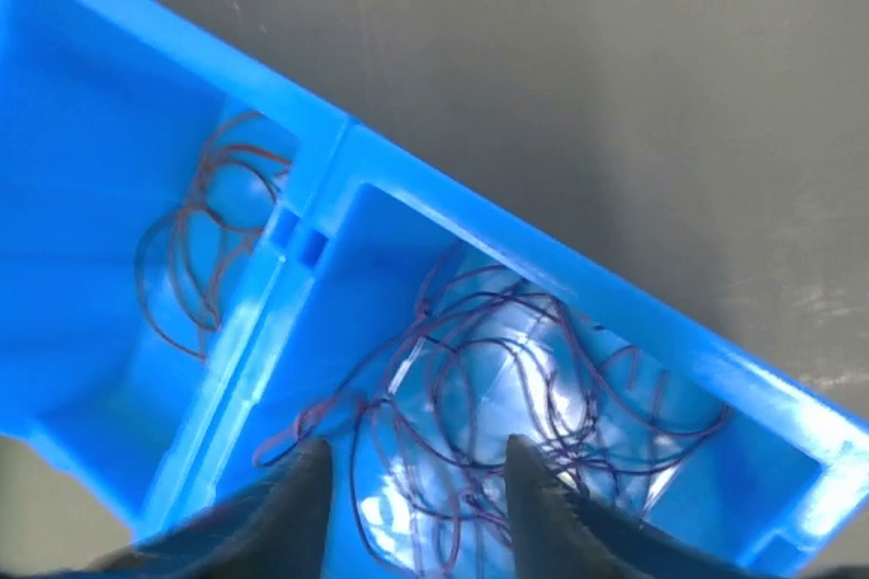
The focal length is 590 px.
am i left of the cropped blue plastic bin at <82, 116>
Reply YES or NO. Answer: NO
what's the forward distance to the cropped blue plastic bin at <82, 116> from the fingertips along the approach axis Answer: approx. 15.9 centimeters
